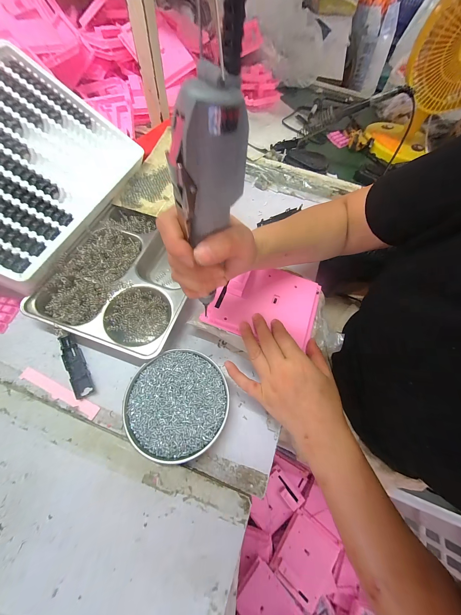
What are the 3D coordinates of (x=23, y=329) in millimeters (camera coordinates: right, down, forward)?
(-322, 34, 332)

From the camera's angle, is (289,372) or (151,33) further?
(151,33)

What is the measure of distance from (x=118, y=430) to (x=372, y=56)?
229.9cm

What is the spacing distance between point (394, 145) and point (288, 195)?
0.39m

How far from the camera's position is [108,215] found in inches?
15.94

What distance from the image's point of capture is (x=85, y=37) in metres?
0.56

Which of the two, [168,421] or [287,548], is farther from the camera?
[287,548]

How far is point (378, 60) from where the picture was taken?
1375mm

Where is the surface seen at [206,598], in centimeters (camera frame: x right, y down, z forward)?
(-2.5, 30.4, 22.4)

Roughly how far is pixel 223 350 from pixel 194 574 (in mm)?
247

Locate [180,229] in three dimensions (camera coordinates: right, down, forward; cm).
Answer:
(-4.0, -6.3, 17.2)

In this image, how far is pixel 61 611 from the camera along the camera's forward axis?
8.31 inches

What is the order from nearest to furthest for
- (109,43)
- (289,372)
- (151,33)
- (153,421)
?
(289,372) < (153,421) < (151,33) < (109,43)

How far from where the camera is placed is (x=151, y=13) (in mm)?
401

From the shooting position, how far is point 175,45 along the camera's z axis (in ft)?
1.84

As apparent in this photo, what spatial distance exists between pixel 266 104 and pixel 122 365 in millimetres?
842

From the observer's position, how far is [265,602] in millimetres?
550

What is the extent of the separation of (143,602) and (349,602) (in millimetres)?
757

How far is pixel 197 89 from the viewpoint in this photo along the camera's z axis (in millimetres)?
108

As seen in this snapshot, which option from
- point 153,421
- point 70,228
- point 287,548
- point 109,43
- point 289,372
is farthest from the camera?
point 287,548

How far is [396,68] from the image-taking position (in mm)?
1746

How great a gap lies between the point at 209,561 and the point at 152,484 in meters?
0.10

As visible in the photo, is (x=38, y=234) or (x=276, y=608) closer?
(x=38, y=234)
